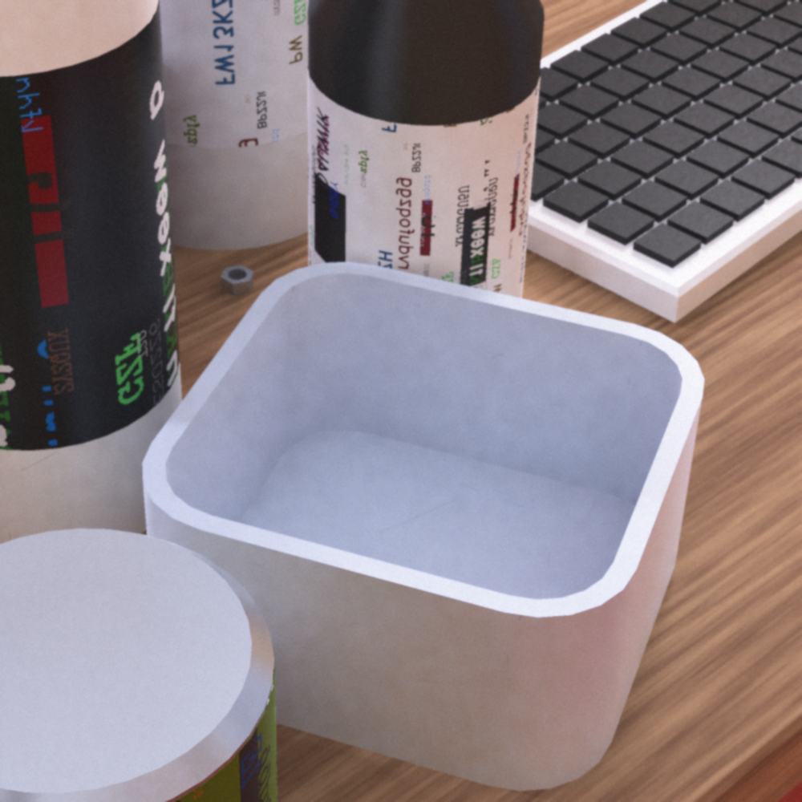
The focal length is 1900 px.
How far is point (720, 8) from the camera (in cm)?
75.6
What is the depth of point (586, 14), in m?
0.785
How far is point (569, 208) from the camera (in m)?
0.637
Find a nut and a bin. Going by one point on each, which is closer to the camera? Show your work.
Nut: at (237, 280), depth ~ 62.0 cm
Bin: at (445, 488), depth ~ 54.5 cm
Compare the depths: 54.5 < 62.0
Closer to the camera: bin
